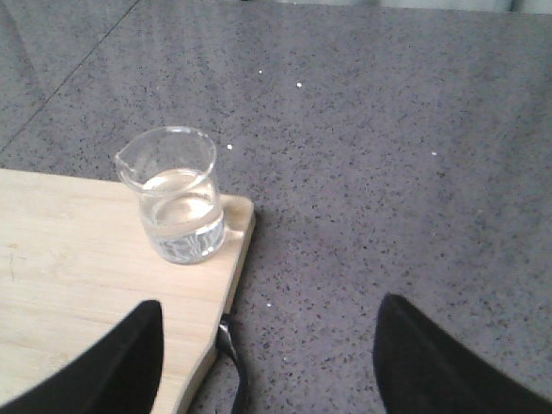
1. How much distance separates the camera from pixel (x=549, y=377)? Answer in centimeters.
About 22.2 cm.
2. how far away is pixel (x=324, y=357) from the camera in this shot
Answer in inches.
About 9.2 in.
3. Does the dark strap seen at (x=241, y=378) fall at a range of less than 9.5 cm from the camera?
No.
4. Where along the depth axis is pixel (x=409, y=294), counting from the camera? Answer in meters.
About 0.257 m.
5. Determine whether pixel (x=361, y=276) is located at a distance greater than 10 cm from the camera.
Yes.
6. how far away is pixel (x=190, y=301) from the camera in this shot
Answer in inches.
About 9.3 in.
